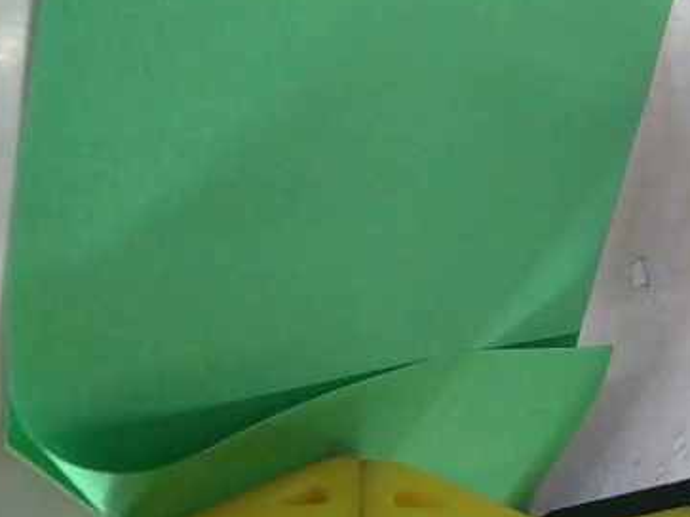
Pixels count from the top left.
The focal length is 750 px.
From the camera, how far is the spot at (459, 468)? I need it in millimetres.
Close to 113 millimetres.
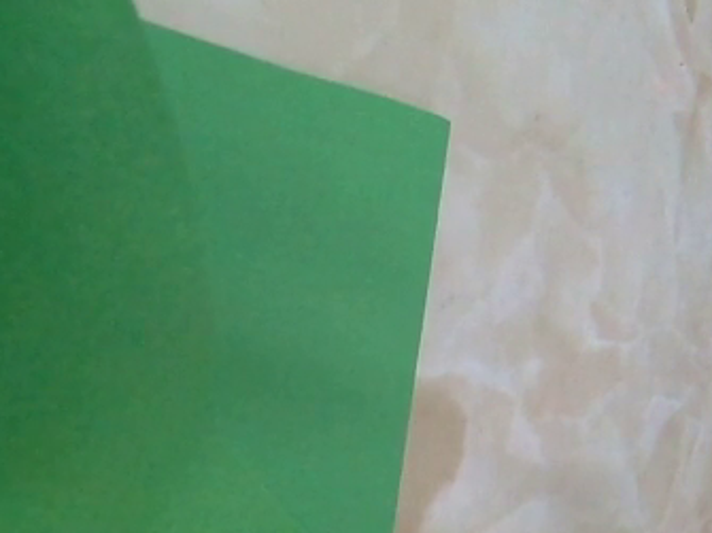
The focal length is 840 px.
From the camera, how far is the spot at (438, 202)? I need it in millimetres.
Close to 102 millimetres.
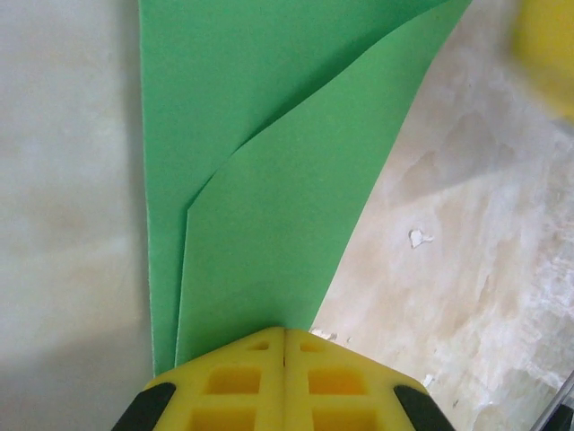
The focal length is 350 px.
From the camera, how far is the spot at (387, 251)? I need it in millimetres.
Close to 118 millimetres.
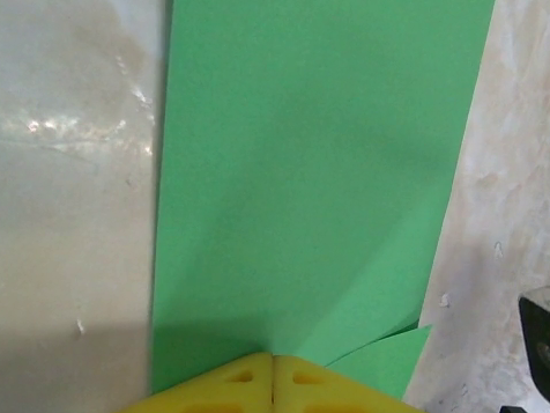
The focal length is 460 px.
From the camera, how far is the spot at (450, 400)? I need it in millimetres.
Close to 207 millimetres.
